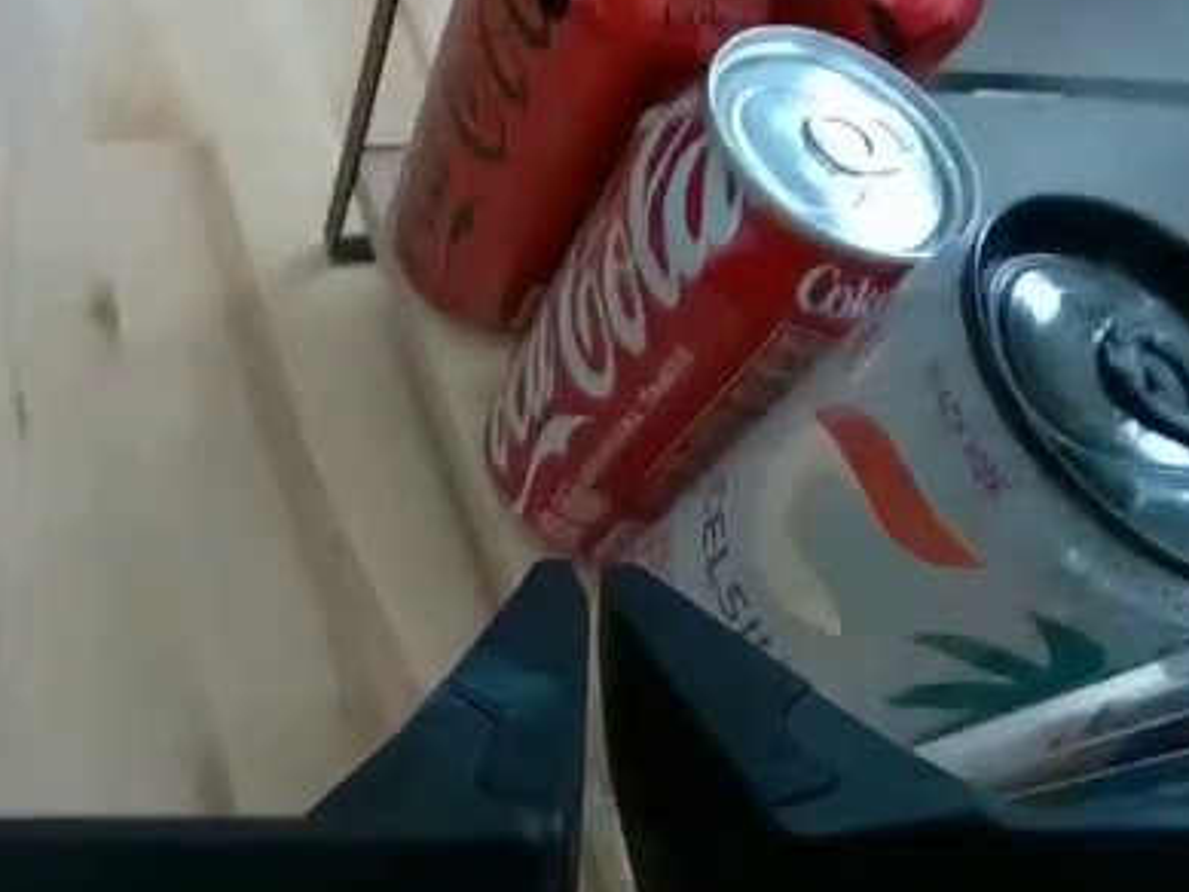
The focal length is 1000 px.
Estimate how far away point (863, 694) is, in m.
0.153
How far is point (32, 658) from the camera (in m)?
0.250
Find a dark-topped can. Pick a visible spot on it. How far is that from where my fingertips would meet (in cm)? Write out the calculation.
Where the fingertips would meet: pixel (613, 619), depth: about 10.9 cm
Dark-topped can: pixel (1043, 487), depth: about 12.1 cm
Forward = object depth - fingertip depth = 12.1 - 10.9 = 1.2 cm
Right of the fingertips: about 5.4 cm
Down from the fingertips: about -1.4 cm
Total distance = sqrt(forward^2 + right^2 + down^2) = sqrt(1.2^2 + 5.4^2 + (-1.4)^2) = 5.7 cm
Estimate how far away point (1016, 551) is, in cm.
12.7
